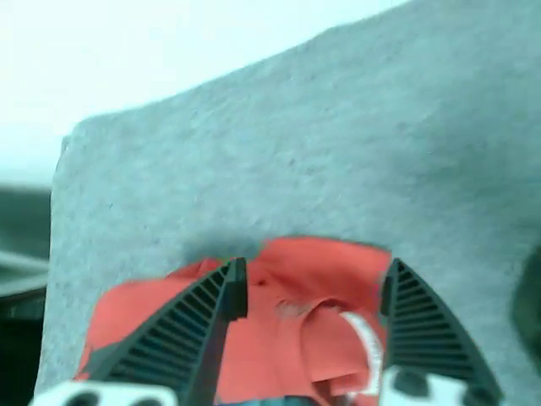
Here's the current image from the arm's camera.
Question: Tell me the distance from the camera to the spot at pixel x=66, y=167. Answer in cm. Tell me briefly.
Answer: Close to 49.4 cm.

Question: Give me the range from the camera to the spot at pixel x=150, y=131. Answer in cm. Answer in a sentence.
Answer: It's about 45.1 cm away.

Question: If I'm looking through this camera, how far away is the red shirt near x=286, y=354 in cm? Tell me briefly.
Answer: Depth: 22.8 cm.

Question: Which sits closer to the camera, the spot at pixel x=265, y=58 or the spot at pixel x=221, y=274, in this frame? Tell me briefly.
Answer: The spot at pixel x=221, y=274, by the look of it.

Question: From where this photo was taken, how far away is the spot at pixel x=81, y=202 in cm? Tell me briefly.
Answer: Approximately 46.7 cm.

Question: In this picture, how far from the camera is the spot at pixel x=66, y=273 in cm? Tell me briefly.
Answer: Looks like 44.7 cm.

